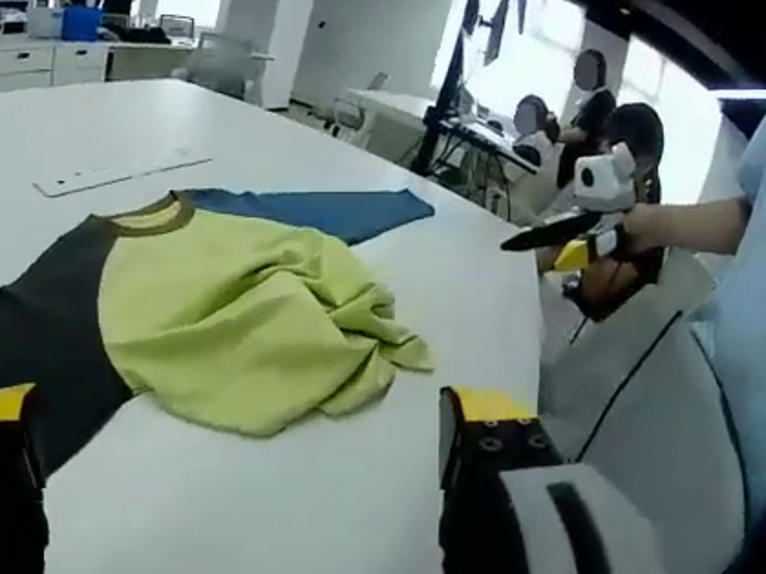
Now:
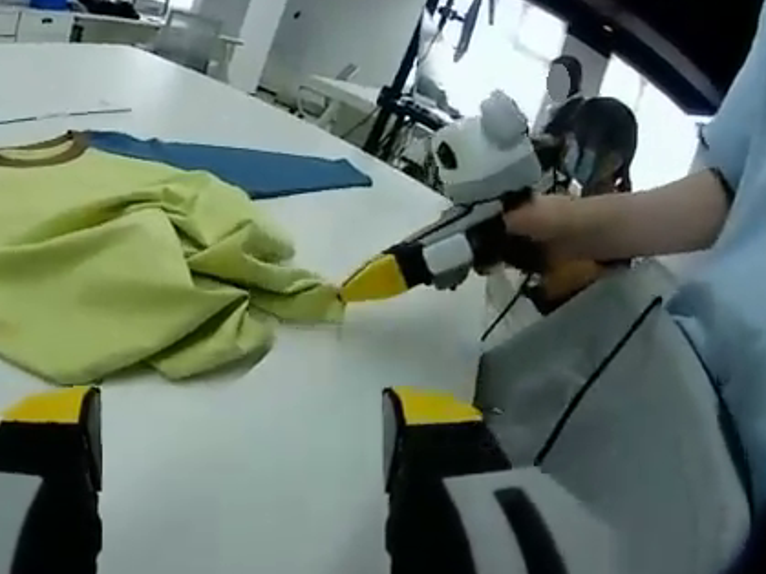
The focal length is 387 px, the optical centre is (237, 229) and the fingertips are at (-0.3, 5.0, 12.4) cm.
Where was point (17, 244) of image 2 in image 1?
[181, 322]
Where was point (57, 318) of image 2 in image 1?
[240, 384]
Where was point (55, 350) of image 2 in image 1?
[247, 410]
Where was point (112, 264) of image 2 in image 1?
[276, 332]
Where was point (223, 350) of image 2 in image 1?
[368, 388]
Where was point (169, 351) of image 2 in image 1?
[332, 396]
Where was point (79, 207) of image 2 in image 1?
[222, 279]
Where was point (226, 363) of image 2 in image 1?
[369, 398]
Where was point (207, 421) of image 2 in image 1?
[360, 449]
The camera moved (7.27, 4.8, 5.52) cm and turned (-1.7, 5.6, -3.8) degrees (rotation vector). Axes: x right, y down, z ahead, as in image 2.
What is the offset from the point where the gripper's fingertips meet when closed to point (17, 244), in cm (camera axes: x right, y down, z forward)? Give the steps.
Match in image 1: (181, 322)
Lens distortion: too large to triangulate
Depth ~ 23.6 cm
Right of the camera ~ -15.2 cm
Down from the camera ~ 1.0 cm
Offset = (right, down, depth) - fingertips = (-15.2, 1.0, 23.6) - (-0.3, 5.0, 12.4) = (-14.9, -4.0, 11.2) cm
Between the fingers? no
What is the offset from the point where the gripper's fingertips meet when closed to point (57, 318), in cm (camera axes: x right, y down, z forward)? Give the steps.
Match in image 1: (240, 384)
Lens distortion: too large to triangulate
Depth ~ 20.1 cm
Right of the camera ~ -10.3 cm
Down from the camera ~ 5.2 cm
Offset = (right, down, depth) - fingertips = (-10.3, 5.2, 20.1) - (-0.3, 5.0, 12.4) = (-10.0, 0.2, 7.7) cm
Between the fingers? no
